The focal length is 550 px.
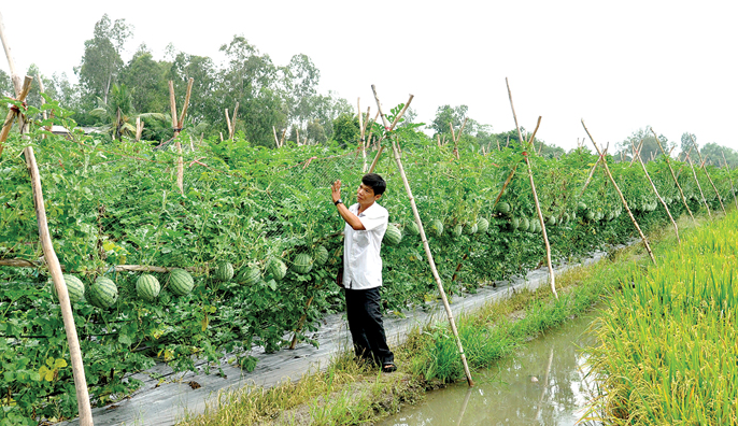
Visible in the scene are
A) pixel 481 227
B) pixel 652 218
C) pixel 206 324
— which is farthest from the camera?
pixel 652 218

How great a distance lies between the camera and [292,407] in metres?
4.00

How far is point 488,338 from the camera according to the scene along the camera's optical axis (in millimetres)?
5519

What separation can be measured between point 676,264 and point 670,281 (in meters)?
1.22

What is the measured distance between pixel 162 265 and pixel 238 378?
141cm

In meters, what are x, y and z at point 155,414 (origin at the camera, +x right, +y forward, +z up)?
(-1.49, 3.88, -1.41)

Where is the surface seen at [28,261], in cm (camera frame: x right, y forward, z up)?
(-169, 279, -24)

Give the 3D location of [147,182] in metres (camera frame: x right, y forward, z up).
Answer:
(-1.59, 4.04, 0.22)

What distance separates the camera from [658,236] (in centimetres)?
1383

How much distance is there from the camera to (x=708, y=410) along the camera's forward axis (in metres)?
2.96

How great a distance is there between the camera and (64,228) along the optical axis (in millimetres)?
3009

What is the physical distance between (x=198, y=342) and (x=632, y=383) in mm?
2957

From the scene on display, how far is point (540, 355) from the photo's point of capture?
5788 mm

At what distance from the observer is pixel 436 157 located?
6.56 meters

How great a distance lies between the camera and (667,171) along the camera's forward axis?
15.0 meters

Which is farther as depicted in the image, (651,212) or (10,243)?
(651,212)

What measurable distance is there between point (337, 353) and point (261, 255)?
1346mm

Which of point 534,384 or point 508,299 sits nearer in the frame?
point 534,384

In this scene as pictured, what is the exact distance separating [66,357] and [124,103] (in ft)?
95.3

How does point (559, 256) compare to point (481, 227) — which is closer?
point (481, 227)

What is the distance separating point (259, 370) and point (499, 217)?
14.2 feet

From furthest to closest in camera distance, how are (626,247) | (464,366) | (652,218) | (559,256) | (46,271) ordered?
(652,218) → (626,247) → (559,256) → (464,366) → (46,271)

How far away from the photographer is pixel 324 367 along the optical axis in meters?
4.86
